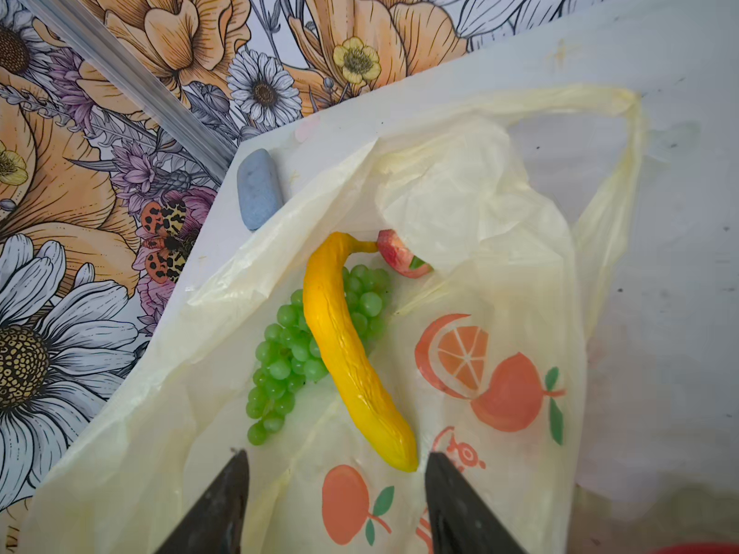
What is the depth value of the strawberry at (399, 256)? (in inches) 10.5 inches
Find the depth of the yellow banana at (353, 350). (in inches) 8.3 inches
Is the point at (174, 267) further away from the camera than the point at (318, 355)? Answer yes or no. Yes
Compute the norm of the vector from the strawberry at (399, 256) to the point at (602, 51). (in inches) 9.7 inches
